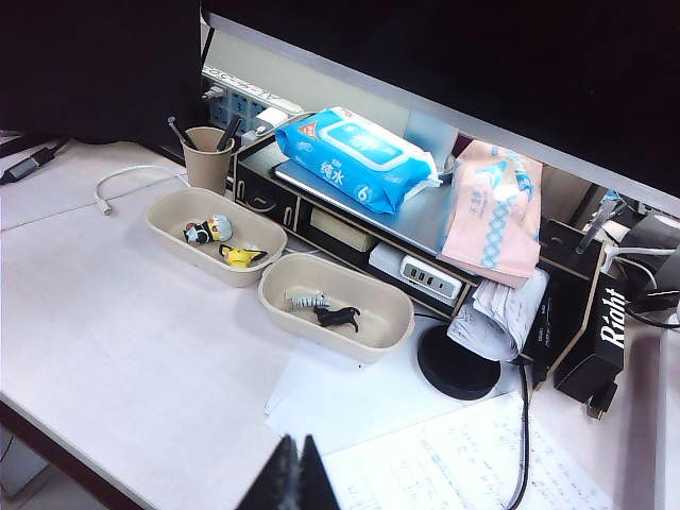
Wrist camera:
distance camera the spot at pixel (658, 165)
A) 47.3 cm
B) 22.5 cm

A) 47.3 cm

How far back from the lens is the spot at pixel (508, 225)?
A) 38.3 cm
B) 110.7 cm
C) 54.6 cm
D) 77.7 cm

C) 54.6 cm

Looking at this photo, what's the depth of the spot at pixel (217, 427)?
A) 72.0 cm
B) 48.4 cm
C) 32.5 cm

B) 48.4 cm

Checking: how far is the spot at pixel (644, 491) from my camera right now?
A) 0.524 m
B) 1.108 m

A) 0.524 m

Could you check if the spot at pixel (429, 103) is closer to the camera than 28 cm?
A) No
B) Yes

A) No

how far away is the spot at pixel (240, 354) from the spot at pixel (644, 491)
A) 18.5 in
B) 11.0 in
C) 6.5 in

A) 18.5 in

